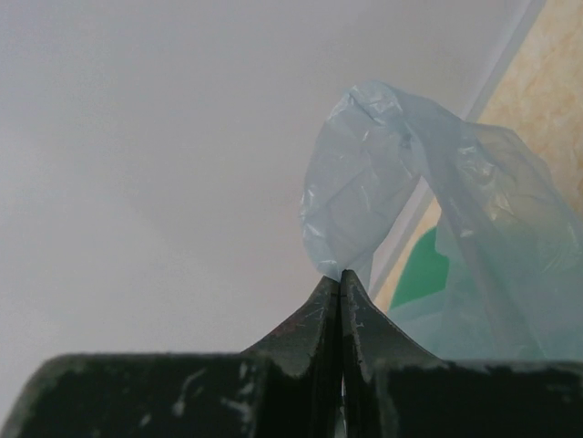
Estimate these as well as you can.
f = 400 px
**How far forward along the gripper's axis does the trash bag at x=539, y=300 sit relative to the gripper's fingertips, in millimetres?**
51 millimetres.

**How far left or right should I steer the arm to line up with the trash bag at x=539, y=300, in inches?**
Right: 5.2 inches.

